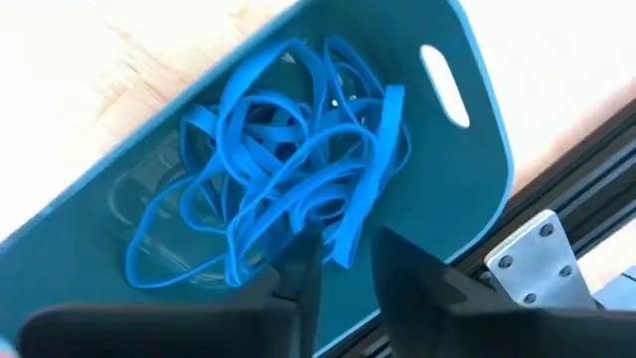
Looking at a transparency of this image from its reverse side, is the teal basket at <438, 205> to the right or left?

left

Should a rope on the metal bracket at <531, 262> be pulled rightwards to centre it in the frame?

no

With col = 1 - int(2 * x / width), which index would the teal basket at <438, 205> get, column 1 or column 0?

column 0

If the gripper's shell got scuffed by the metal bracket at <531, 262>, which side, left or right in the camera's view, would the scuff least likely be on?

left

